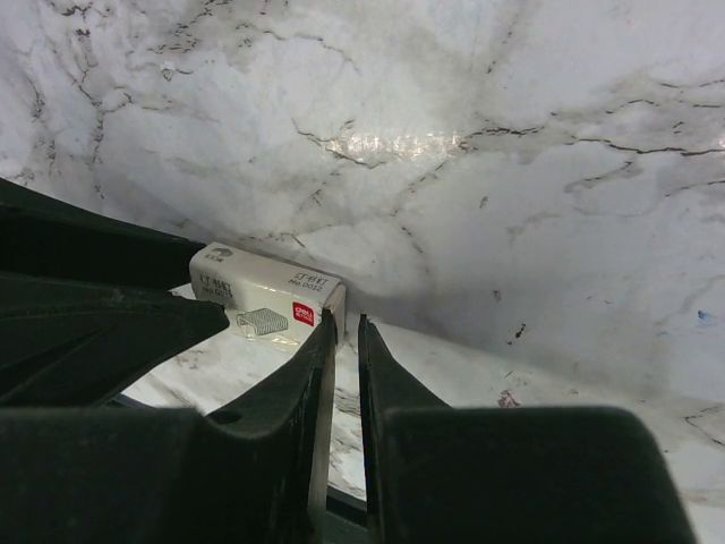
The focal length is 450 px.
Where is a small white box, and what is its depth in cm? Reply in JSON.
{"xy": [273, 299], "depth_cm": 15.3}
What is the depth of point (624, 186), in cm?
9.9
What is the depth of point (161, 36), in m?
0.135
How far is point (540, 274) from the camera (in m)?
0.120
